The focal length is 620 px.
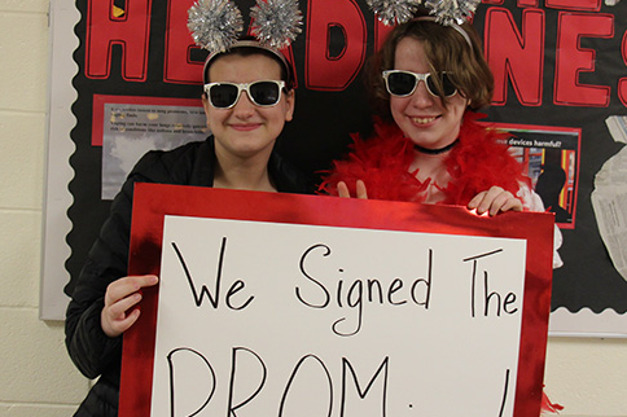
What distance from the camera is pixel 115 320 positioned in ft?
3.09

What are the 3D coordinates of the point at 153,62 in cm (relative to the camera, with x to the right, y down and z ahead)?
(-33, -30, 130)

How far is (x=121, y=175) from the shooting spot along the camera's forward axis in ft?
4.31

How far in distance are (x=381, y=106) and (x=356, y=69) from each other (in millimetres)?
135

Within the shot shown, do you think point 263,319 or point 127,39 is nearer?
point 263,319

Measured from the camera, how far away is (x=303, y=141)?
1.33 m

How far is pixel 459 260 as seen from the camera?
3.15 feet

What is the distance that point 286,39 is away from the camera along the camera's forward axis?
3.77ft

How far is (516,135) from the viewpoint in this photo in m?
1.33

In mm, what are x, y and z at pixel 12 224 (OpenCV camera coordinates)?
(-637, 34, 1351)

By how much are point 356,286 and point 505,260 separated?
241 millimetres

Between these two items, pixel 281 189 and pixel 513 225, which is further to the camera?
pixel 281 189

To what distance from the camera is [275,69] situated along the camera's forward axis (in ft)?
3.64

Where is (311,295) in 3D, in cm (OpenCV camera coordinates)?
(0, 13, 95)

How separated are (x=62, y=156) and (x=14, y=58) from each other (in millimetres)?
232

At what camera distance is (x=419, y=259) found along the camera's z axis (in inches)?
37.7

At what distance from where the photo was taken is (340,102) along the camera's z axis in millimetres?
1326

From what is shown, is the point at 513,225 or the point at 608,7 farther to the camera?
the point at 608,7

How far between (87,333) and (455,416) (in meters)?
0.60

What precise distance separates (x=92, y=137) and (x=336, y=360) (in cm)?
72

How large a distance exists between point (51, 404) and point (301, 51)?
934 mm
